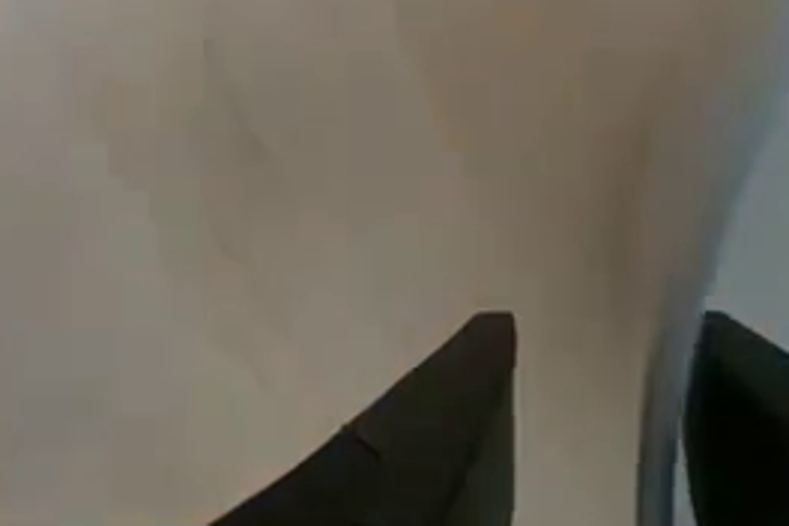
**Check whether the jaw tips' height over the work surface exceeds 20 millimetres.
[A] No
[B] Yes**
[B] Yes

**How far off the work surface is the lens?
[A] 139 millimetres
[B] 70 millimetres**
[A] 139 millimetres

